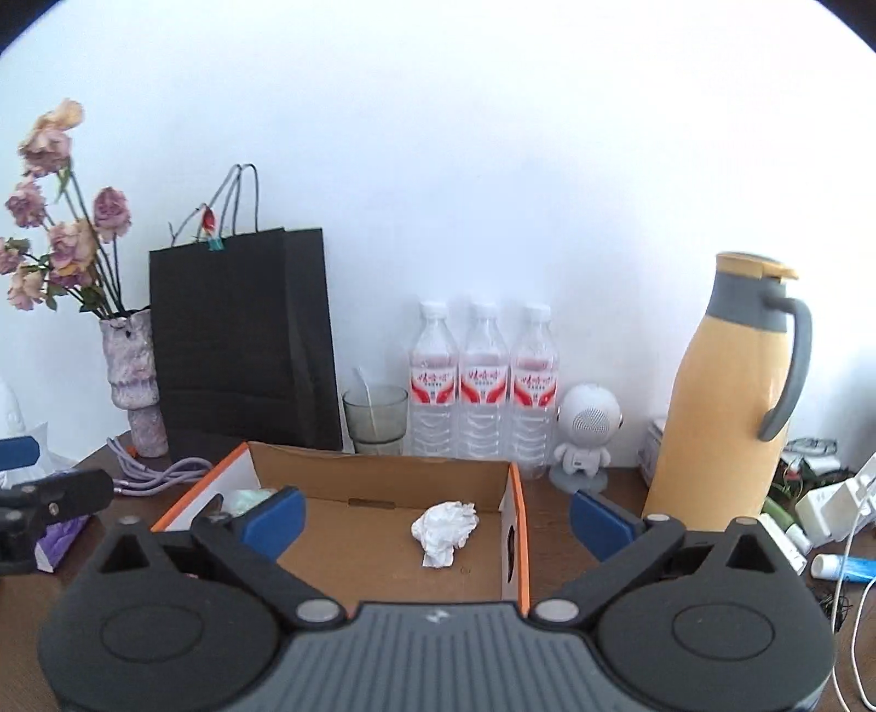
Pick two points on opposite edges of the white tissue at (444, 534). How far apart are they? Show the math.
Real span ≈ 5.9 cm
Edge pixels: (420, 542), (477, 524)
Span in the image = √((477 - 420)² + (542 - 524)²) = 60 px
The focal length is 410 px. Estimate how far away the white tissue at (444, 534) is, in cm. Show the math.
Distance = focal length · real span / span in the image = 410 · 5.9 / 60 = 40.3 cm
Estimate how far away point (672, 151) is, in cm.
40.1
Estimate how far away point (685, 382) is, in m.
0.350
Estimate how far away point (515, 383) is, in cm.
48.7
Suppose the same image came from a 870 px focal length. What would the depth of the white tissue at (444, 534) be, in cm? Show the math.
Distance = focal length · real span / span in the image = 870 · 5.9 / 60 = 85.5 cm
